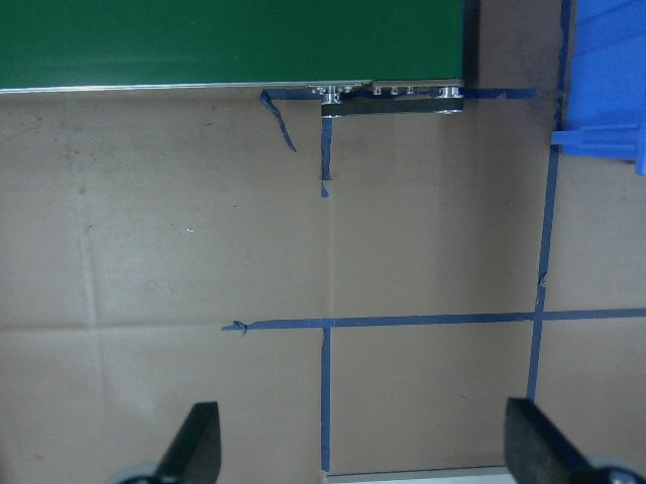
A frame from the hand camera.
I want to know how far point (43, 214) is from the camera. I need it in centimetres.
about 47.5cm
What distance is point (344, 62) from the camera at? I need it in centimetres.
about 39.1cm
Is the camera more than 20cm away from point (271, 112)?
yes
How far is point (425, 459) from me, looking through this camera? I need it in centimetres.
about 56.1cm
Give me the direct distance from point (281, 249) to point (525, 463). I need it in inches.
about 15.2in
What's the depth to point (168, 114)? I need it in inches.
about 18.2in
